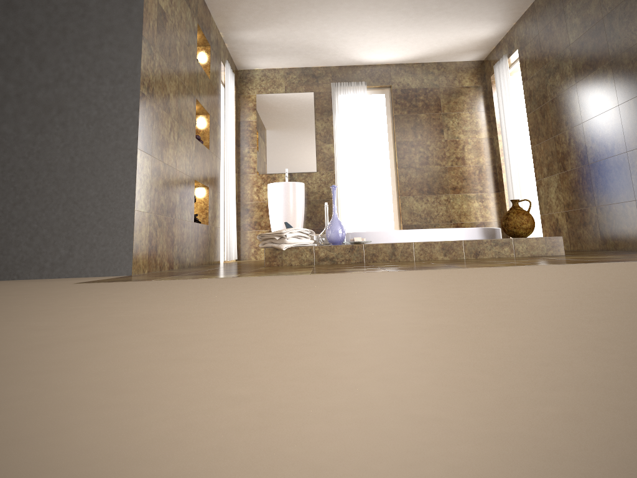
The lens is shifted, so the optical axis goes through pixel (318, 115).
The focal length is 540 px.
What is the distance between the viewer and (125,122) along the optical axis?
3.18 metres

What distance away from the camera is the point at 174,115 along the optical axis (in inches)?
157

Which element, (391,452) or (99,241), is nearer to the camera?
(391,452)

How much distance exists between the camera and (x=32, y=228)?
304 centimetres

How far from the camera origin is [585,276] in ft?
5.04

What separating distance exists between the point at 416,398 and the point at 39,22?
3558mm

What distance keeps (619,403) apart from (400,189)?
261 inches

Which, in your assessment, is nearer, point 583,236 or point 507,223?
point 507,223

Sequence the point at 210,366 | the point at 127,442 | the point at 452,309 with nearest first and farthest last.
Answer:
1. the point at 127,442
2. the point at 210,366
3. the point at 452,309

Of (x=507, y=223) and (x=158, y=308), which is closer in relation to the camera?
(x=158, y=308)

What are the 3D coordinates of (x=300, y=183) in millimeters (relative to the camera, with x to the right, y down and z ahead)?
(-216, 837, 6556)

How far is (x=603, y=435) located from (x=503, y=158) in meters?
6.84

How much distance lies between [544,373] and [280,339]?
318 millimetres

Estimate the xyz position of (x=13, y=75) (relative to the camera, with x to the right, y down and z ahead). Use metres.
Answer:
(-1.85, -0.24, 3.26)

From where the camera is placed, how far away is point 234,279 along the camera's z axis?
84.6 inches

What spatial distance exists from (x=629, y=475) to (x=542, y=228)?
5.83 m

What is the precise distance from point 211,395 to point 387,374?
14cm

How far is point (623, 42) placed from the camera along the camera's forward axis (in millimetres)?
3979

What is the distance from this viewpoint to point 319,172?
6.94 meters

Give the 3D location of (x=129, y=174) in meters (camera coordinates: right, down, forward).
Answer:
(-1.10, 0.34, 3.11)

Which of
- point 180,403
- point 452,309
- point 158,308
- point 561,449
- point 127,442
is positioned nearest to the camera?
point 561,449

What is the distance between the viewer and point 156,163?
3497 mm

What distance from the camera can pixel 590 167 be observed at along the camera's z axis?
4.53m
